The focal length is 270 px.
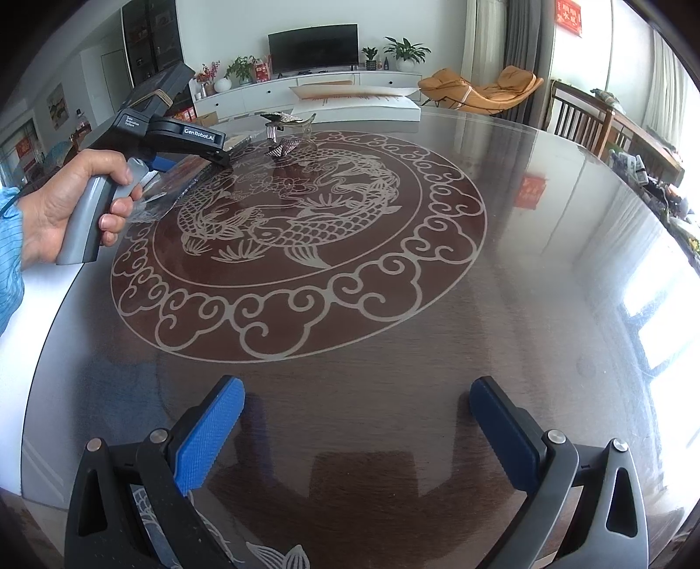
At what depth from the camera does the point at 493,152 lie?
28.0 cm

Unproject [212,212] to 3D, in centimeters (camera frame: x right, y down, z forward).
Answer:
(-12.6, -7.8, 20.7)

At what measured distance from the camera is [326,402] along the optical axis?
0.367 feet

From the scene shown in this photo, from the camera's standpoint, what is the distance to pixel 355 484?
0.294ft

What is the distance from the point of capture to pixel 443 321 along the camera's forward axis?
134 millimetres

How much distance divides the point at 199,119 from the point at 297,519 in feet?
10.443

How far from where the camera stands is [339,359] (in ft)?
0.408

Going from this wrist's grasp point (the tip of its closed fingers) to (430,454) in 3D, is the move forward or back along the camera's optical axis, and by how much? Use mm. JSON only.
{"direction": "back", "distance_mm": 34}

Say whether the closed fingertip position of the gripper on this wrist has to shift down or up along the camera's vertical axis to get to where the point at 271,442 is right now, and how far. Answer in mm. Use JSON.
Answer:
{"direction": "down", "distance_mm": 25}

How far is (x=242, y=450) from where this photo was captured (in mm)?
98

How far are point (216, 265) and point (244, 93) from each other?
9.790ft

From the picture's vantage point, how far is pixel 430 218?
0.611ft

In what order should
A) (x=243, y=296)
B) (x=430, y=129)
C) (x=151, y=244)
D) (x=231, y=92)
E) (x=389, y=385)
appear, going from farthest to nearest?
1. (x=231, y=92)
2. (x=430, y=129)
3. (x=151, y=244)
4. (x=243, y=296)
5. (x=389, y=385)

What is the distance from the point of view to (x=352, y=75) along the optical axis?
1913 millimetres

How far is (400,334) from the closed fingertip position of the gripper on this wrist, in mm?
30

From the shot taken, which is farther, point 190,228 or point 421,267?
point 190,228

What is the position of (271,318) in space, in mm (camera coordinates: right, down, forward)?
(-44, 10, 139)

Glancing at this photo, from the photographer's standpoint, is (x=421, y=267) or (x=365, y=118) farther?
(x=365, y=118)

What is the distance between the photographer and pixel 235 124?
1.330 ft

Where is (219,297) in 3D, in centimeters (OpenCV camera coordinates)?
(-8.1, -0.2, 14.9)

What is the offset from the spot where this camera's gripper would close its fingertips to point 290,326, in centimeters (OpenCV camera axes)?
(-3.4, -2.3, 0.6)

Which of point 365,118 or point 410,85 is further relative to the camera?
point 410,85

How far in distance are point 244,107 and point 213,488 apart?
3144mm

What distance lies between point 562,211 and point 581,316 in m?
0.140

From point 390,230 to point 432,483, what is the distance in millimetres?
153

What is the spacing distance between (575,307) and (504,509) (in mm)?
133

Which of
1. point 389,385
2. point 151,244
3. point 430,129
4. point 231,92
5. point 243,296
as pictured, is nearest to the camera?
point 389,385
